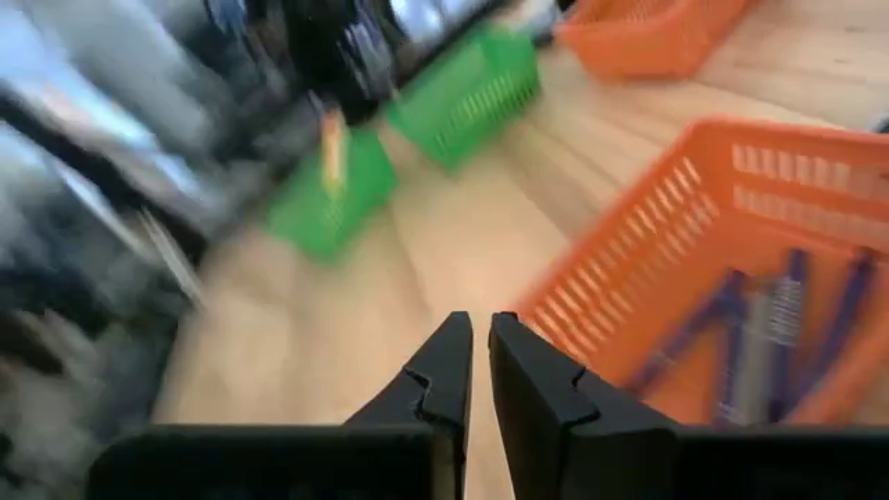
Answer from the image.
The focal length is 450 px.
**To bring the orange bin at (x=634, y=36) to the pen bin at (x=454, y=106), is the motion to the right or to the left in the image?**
Left

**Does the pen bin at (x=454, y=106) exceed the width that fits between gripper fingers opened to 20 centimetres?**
No

